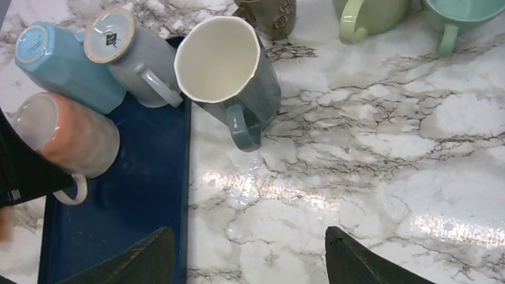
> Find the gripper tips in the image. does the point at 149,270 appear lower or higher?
Lower.
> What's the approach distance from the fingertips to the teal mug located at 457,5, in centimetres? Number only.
28.7
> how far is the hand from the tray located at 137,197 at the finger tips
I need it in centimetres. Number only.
32.2
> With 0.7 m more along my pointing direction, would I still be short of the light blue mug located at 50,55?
No.
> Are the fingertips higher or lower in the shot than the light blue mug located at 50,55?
Lower.
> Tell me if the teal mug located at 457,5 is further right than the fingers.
Yes.
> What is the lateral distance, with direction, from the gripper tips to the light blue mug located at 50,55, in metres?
left 0.223
